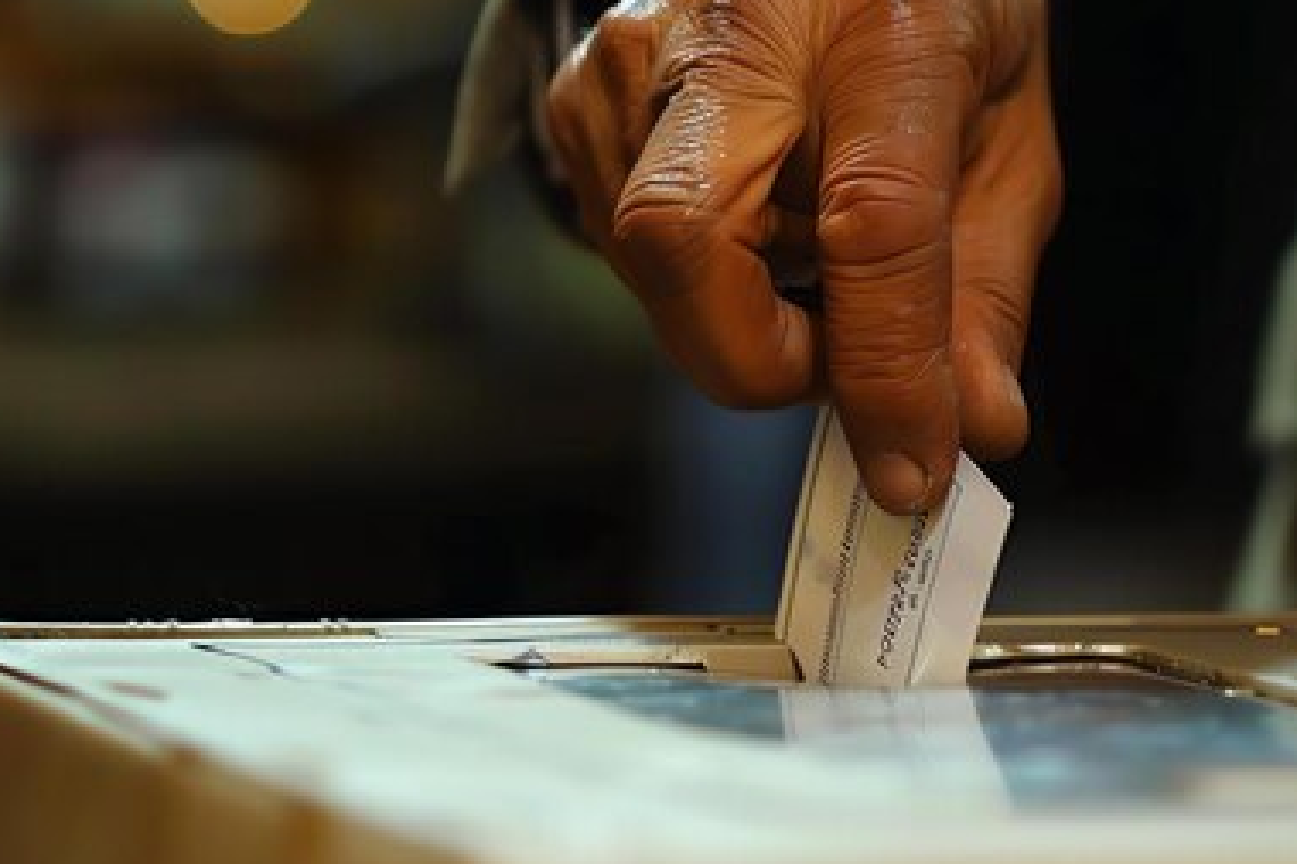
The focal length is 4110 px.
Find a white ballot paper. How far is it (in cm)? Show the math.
Pixel: (885, 575)
Endpoints: (831, 408), (885, 684)
Size in the image = sqrt((885 - 831)^2 + (684 - 408)^2) = 281 px
Physical size: about 6.5 cm
Depth = focal length * physical size / size in the image = 4110 * 6.5 / 281 = 95.1 cm
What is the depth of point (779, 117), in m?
0.95
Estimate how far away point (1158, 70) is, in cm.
141.6
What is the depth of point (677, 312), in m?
0.94
